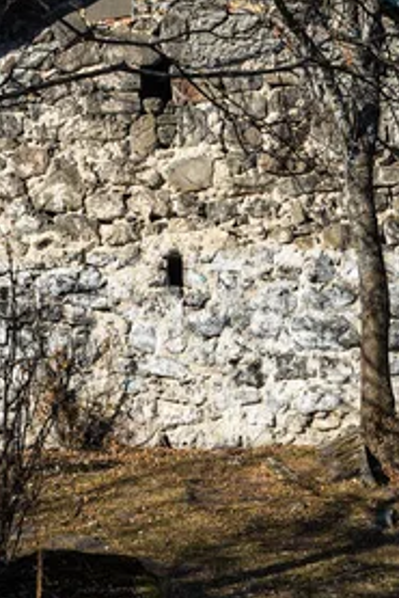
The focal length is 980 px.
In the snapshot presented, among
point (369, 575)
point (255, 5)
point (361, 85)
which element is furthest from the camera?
point (255, 5)

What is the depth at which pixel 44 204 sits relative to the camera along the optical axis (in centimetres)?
759

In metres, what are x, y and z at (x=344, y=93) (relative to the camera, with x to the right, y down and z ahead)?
(0.95, -1.34, 6.34)

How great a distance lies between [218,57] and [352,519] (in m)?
3.53

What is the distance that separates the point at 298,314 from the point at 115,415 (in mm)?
1552

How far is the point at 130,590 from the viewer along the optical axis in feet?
13.6

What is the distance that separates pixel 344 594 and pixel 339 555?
55 cm

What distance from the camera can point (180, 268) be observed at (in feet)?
24.7

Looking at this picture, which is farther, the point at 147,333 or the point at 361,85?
the point at 147,333

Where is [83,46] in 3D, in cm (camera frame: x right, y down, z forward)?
(-92, -199, 761)

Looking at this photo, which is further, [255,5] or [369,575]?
[255,5]

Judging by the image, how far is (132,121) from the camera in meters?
7.46

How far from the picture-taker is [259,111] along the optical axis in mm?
7216

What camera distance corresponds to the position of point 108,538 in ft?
17.5

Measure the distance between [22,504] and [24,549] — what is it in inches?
38.7

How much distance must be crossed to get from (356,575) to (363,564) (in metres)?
0.17

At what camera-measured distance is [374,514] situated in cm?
582

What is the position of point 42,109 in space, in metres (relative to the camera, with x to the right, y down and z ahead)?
(-1.22, -1.47, 7.53)

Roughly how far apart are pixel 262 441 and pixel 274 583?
105 inches

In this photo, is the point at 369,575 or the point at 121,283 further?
the point at 121,283

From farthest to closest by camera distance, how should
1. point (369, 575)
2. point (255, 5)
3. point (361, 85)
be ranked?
1. point (255, 5)
2. point (361, 85)
3. point (369, 575)

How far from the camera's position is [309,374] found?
7.22 m

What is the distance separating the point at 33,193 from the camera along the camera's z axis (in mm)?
7606
